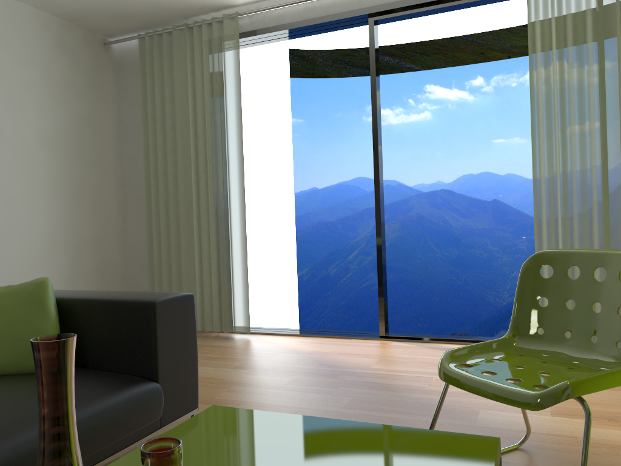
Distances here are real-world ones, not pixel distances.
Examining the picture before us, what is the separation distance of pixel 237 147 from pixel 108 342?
2.56m

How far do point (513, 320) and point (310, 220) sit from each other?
834 cm

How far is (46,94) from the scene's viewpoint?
423 cm

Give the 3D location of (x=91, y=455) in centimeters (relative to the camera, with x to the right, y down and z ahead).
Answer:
(-67, 68, 164)

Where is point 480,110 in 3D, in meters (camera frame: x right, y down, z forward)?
(3.04, -2.20, 9.62)

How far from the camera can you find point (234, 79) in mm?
4319

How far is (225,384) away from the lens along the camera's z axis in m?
3.00

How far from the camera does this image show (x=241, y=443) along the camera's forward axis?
1.30 meters

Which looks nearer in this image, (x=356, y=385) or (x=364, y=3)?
(x=356, y=385)

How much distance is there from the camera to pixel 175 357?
204 centimetres

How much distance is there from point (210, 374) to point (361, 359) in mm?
959

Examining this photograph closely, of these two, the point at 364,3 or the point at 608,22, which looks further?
the point at 364,3

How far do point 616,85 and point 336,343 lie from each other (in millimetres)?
2486

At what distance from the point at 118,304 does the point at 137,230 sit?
3.03 m

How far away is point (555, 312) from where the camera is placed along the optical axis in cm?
182

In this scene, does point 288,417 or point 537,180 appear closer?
point 288,417

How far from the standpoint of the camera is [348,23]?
13.7ft

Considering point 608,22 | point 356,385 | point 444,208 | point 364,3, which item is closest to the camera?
point 356,385

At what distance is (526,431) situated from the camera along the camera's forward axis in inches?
80.1

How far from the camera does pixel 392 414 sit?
8.00ft

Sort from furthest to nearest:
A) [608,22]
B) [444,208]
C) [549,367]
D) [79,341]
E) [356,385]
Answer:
[444,208] → [608,22] → [356,385] → [79,341] → [549,367]

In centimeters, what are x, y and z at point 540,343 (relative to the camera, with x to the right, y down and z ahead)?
(78, 37, 183)

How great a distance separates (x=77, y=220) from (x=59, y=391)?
421 centimetres
